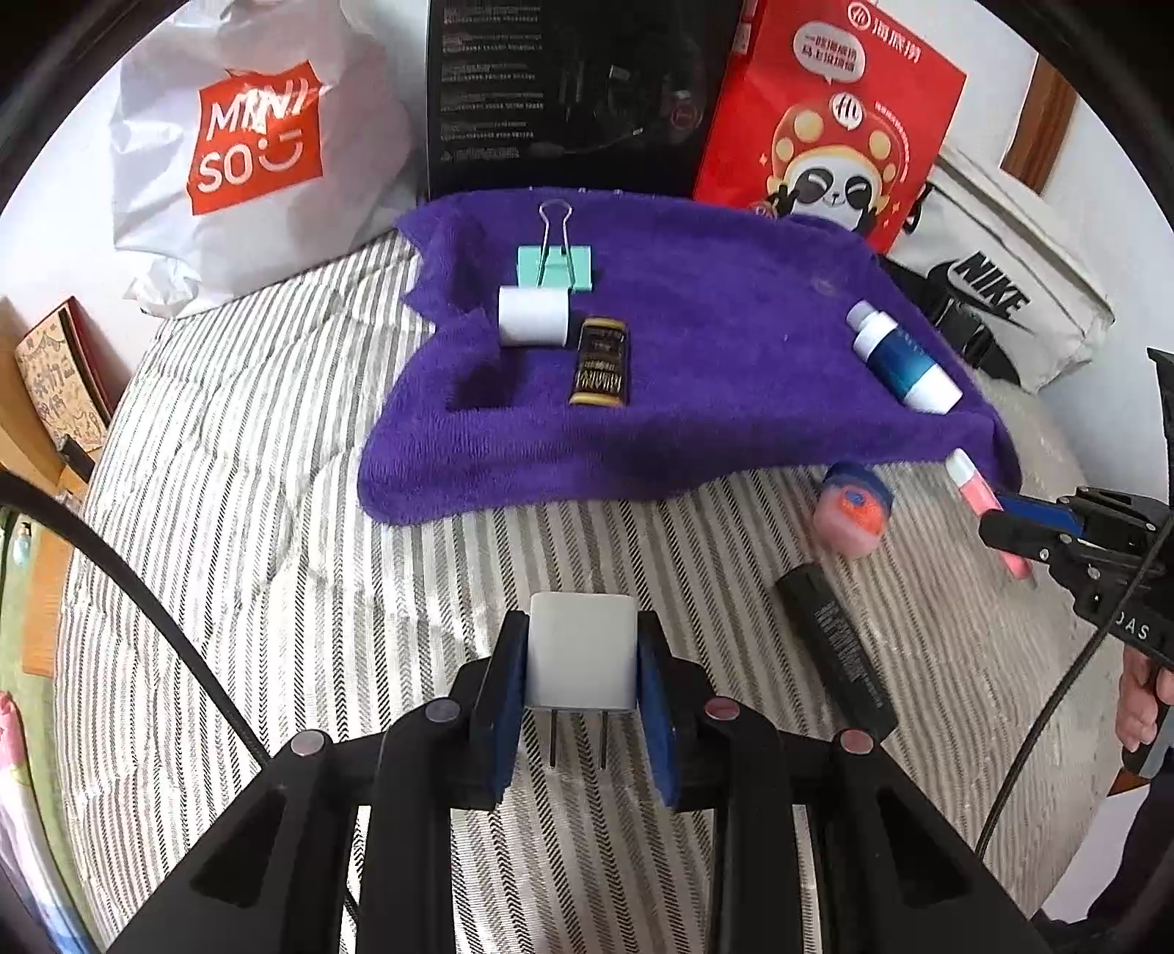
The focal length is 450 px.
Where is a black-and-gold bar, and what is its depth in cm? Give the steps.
Position in the image: (604, 360)
Edges: (577, 360), (627, 363)
Size in pixels = sqrt((627 - 577)**2 + (363 - 360)**2) = 50 px
Physical size ~ 2.2 cm
Distance from the camera = focal length * physical size / size in pixels = 450 * 2.2 / 50 = 19.8 cm
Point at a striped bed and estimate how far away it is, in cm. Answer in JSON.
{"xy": [257, 514], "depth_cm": 15.4}
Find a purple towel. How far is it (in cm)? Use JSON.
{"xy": [734, 368], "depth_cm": 21.8}
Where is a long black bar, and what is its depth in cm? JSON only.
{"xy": [837, 650], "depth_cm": 14.1}
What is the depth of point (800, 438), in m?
0.17
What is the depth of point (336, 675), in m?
0.13
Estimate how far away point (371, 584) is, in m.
0.15
